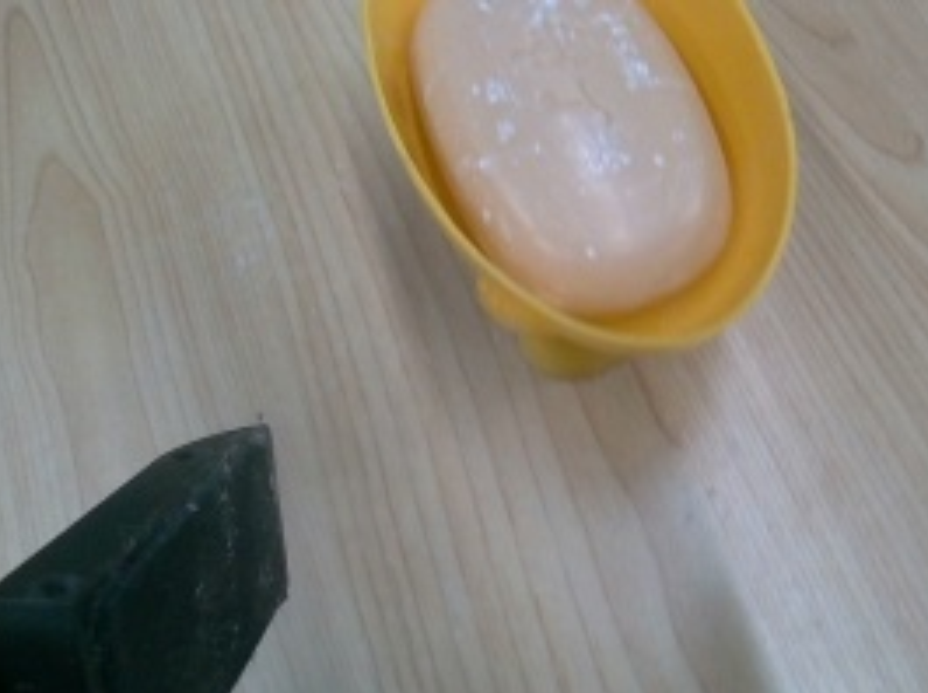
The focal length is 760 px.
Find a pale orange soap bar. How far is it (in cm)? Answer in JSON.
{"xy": [572, 138], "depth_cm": 15.0}
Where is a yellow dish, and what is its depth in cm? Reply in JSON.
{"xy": [747, 113], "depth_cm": 14.9}
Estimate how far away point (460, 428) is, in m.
0.19
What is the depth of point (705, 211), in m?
0.15
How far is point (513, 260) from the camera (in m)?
0.15
